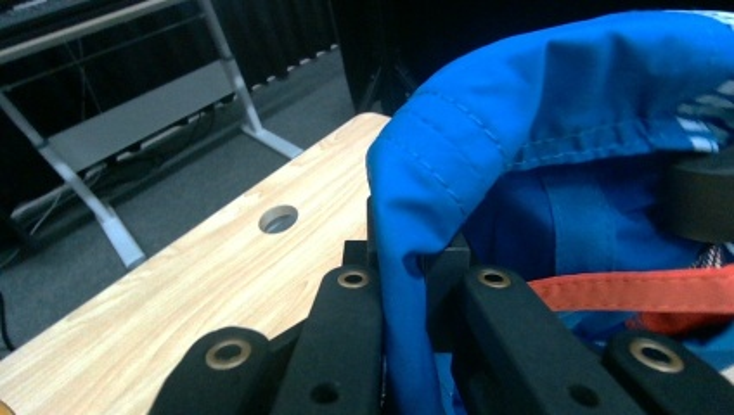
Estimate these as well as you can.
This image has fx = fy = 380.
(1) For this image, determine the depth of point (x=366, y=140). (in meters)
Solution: About 0.6m.
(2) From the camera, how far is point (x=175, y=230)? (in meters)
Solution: It's roughly 1.4m from the lens.
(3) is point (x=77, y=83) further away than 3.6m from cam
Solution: No
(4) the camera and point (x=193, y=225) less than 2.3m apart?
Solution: Yes
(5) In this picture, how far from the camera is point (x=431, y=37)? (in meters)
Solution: That's 1.4m.
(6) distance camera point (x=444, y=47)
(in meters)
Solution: Roughly 1.4m.
